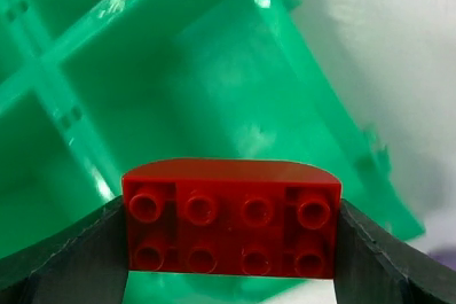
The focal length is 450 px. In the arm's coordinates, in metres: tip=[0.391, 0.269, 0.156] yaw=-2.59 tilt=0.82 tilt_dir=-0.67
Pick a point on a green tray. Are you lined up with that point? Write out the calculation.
Green tray: at (76, 31)
Going straight down, the gripper lands at: (231, 208)
Gap right in the picture ≈ -0.100 m
Gap up in the picture ≈ 0.069 m
Picture right, in the arm's axes = (cos(yaw), sin(yaw)) = (cos(-2.59), sin(-2.59)) = (-0.852, -0.524)
Picture up, in the arm's axes = (-sin(yaw), cos(yaw)) = (0.524, -0.852)
Move = gap right × picture right + gap up × picture up = -0.100 × (-0.852, -0.524) + 0.069 × (0.524, -0.852) = (0.121, -0.006) m
Target = tip + move = (0.391, 0.269) + (0.121, -0.006) = (0.512, 0.263) m
Length of the move = √(0.121² + (-0.006)²) = 0.121 m
Lined up (within 0.02 m)? 0.121 ≥ 0.02, so no
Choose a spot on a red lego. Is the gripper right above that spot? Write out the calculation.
Red lego: at (204, 215)
Going straight down, the gripper lands at: (231, 208)
Gap right in the picture ≈ 0.002 m
Gap up in the picture ≈ 0.003 m
Picture right, in the arm's axes = (cos(yaw), sin(yaw)) = (cos(-2.59), sin(-2.59)) = (-0.852, -0.524)
Picture up, in the arm's axes = (-sin(yaw), cos(yaw)) = (0.524, -0.852)
Move = gap right × picture right + gap up × picture up = 0.002 × (-0.852, -0.524) + 0.003 × (0.524, -0.852) = (0.000, -0.004) m
Target = tip + move = (0.391, 0.269) + (0.000, -0.004) = (0.391, 0.265) m
Length of the move = √(0.000² + (-0.004)²) = 0.004 m
Lined up (within 0.02 m)? 0.004 < 0.02, so yes
